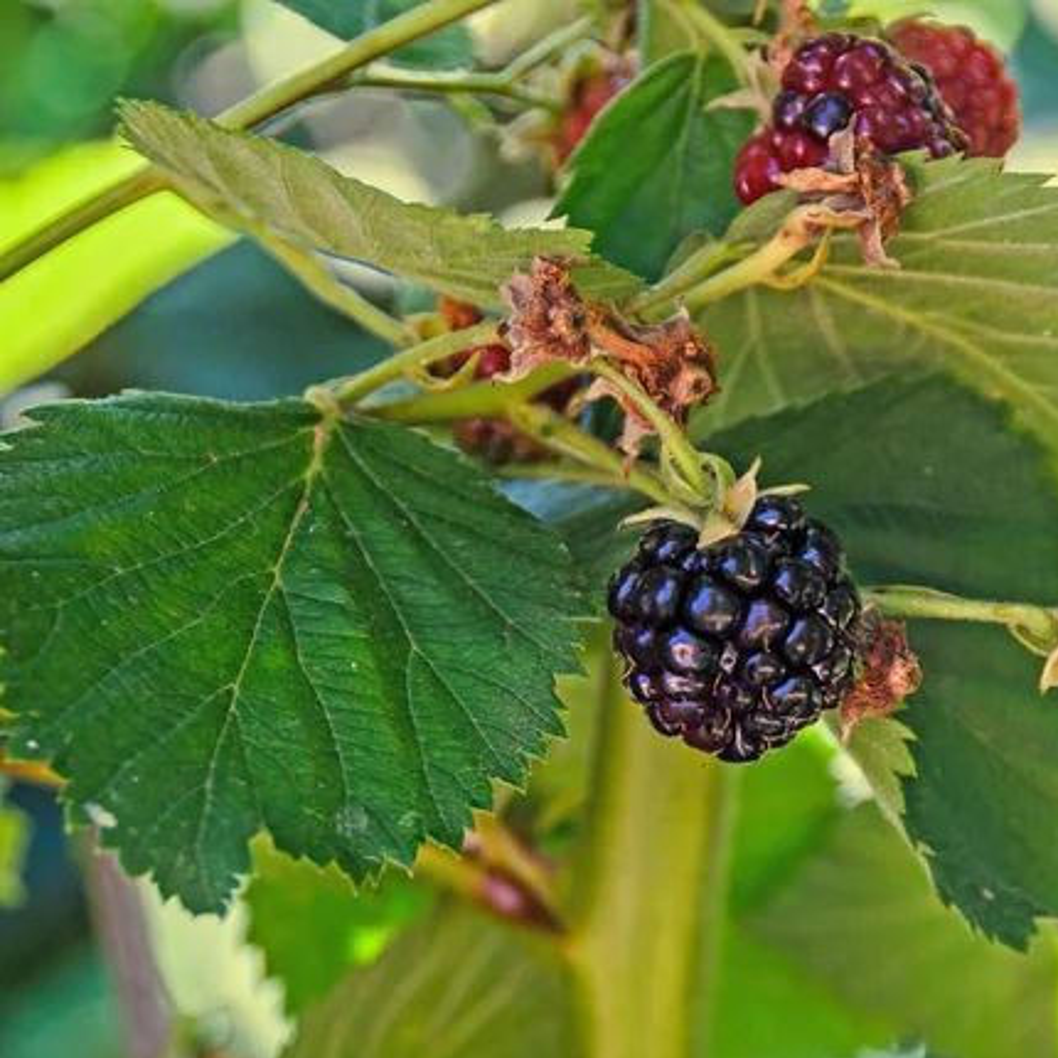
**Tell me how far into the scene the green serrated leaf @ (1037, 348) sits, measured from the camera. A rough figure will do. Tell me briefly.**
That's 24 cm.

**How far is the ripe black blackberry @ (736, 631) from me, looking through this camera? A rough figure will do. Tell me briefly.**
Depth: 20 cm.

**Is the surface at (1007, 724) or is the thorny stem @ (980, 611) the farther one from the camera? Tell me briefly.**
That's the surface at (1007, 724).

